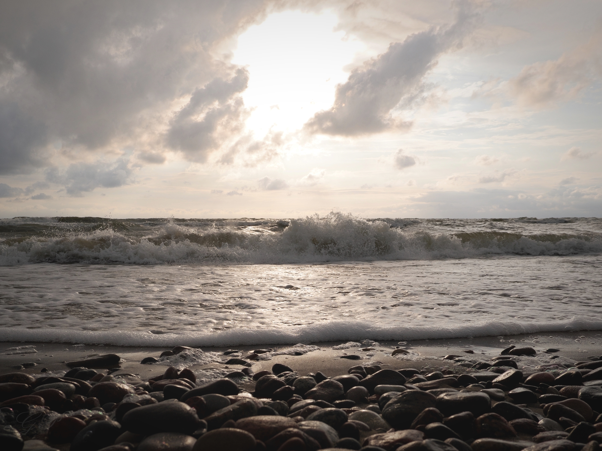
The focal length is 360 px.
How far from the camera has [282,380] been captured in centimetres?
244

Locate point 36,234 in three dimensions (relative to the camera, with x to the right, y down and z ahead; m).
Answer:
(-9.74, 0.34, 13.39)

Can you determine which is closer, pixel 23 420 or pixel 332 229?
pixel 23 420

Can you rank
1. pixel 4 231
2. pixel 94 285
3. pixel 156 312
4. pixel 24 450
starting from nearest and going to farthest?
pixel 24 450
pixel 156 312
pixel 94 285
pixel 4 231

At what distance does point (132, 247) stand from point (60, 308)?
19.8 ft

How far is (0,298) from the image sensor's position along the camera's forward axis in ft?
16.9

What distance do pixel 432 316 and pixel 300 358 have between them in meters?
2.01

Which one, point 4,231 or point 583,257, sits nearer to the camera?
point 583,257

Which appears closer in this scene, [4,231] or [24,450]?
[24,450]

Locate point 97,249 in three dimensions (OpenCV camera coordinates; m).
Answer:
(-5.82, 0.69, 10.42)

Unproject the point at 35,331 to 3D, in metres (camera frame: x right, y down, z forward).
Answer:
(-2.71, 1.08, 3.72)

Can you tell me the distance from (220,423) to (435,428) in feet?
3.54

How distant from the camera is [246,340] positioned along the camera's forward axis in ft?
11.8

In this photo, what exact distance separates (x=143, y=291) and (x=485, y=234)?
13.0 meters

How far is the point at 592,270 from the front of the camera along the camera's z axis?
781cm

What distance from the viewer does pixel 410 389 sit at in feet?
7.59

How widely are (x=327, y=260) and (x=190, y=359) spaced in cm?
804

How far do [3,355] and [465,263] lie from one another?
9.42m

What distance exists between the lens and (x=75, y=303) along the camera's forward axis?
492cm

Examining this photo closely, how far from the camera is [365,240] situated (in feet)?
40.2

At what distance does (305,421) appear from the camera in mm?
1799

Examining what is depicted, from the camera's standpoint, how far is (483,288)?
5.95m

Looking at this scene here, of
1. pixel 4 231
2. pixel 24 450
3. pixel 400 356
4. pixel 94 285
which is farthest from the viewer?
pixel 4 231
